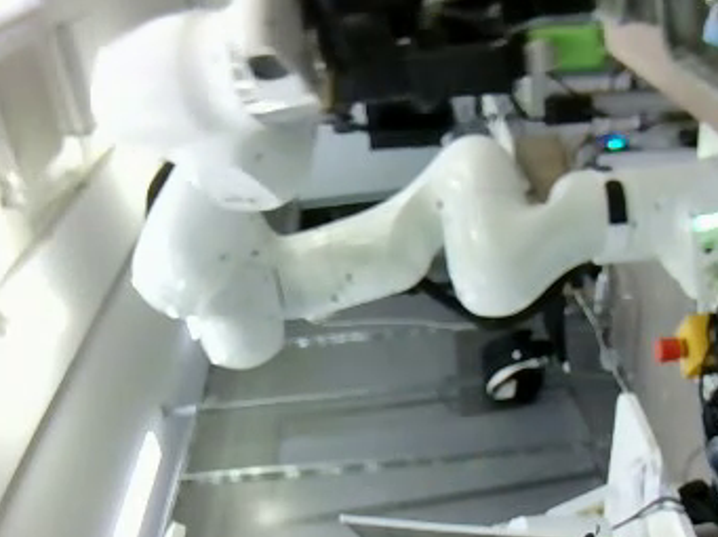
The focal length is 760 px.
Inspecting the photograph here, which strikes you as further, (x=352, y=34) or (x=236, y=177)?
(x=236, y=177)

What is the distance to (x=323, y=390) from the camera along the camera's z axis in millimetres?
4540

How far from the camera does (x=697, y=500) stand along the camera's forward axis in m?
1.078

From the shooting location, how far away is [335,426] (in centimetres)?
438.1

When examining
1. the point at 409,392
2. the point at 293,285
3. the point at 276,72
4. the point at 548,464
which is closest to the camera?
the point at 276,72

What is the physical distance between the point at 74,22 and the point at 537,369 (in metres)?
3.157

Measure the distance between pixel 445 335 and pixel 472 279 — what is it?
12.931 ft

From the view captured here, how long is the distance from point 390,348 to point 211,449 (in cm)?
126.1

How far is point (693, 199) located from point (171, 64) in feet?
2.231

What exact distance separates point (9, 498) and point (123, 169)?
75.87 inches

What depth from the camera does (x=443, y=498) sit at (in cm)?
398.6

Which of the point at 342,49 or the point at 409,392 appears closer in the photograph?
the point at 342,49

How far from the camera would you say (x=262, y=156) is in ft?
1.710

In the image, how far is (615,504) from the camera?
1249 mm

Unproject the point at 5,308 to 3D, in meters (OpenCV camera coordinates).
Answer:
(-1.293, 0.120, 2.622)

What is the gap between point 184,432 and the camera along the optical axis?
3964 millimetres

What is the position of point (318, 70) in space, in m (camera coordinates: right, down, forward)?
(-0.023, -0.117, 0.444)

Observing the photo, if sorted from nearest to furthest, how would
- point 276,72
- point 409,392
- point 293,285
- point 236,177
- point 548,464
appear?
point 276,72
point 236,177
point 293,285
point 548,464
point 409,392

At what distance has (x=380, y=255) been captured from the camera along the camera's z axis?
911 millimetres

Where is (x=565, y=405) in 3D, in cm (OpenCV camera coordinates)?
(120.8, 77.8, 433.8)

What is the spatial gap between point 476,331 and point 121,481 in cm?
241.0

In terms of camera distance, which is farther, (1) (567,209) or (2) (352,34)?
(1) (567,209)

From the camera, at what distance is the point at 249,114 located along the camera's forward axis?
1.539ft
